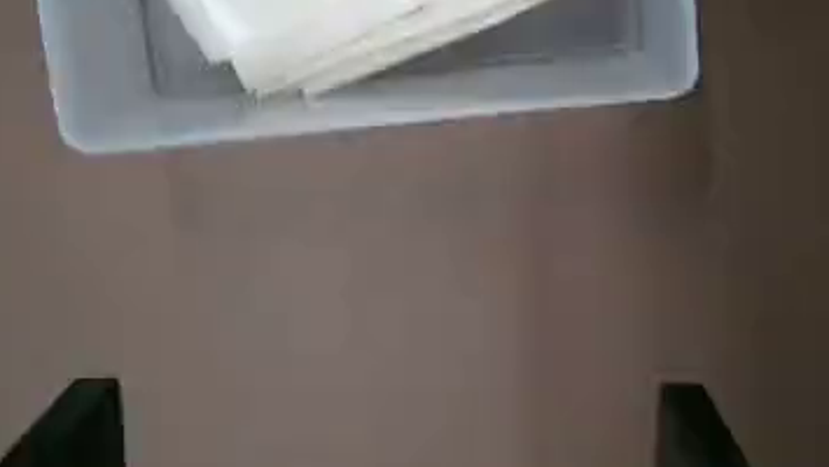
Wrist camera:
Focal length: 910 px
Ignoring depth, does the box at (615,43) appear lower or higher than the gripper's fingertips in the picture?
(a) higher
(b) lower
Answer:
(a)
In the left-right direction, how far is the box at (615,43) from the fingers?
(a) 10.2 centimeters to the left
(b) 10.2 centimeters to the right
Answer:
(b)
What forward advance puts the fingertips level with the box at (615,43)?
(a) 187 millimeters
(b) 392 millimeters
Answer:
(b)
